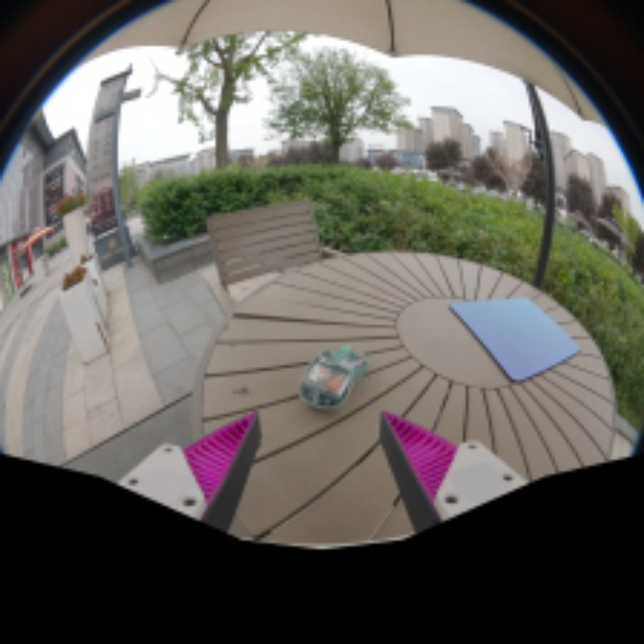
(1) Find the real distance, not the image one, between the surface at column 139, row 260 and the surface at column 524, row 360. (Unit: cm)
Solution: 504 centimetres
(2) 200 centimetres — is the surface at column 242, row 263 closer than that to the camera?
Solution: Yes
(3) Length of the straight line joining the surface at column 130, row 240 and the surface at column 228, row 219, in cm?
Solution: 401 centimetres
